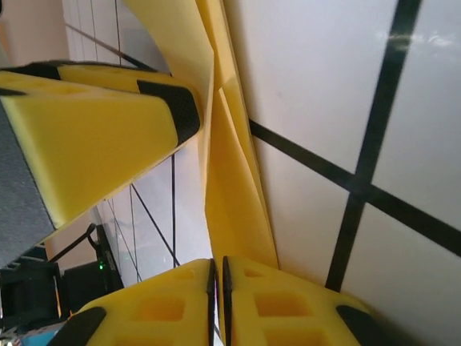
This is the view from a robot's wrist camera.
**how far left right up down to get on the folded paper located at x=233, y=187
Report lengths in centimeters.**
0.4 cm to the right, 2.0 cm up.

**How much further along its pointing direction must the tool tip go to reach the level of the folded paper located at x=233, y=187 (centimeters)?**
Approx. 1.6 cm.

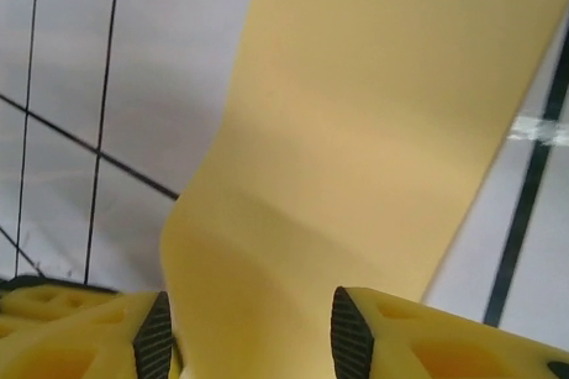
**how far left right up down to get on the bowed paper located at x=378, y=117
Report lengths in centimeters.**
3.8 cm to the right, 1.3 cm up.

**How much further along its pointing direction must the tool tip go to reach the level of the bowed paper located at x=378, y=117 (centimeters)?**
Approx. 6.2 cm.

